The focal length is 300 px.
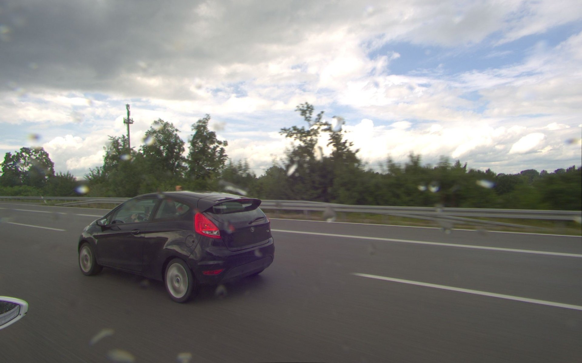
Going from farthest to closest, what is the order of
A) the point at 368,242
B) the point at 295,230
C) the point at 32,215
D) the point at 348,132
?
1. the point at 348,132
2. the point at 32,215
3. the point at 368,242
4. the point at 295,230

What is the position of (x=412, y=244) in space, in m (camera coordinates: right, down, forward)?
(3.28, 1.50, 8.07)

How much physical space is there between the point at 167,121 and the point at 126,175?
19423mm

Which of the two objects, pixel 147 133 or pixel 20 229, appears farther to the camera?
pixel 147 133

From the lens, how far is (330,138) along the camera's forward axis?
93.5 feet

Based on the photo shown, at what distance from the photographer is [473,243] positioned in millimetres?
8057

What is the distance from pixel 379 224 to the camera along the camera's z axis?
13030mm

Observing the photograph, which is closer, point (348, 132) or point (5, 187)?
point (348, 132)

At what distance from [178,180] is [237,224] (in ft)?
111

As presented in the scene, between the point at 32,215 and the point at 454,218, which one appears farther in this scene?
the point at 32,215

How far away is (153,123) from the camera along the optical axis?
51330 mm

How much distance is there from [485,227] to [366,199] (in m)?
8.76

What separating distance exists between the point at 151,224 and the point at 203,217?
1078 millimetres

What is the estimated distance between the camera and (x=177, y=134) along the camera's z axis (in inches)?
2063

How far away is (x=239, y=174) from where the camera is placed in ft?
84.2

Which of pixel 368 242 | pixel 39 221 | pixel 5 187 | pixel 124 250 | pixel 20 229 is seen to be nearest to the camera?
pixel 124 250

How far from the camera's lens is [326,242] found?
8397 mm

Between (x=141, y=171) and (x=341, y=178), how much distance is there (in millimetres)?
25109

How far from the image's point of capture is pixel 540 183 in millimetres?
16150

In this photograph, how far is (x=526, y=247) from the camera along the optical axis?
7.59 metres

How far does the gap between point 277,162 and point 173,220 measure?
18526mm

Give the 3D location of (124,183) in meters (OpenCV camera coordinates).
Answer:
(-19.14, -0.38, 34.12)

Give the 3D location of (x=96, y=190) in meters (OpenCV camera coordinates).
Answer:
(-23.27, 0.41, 35.49)
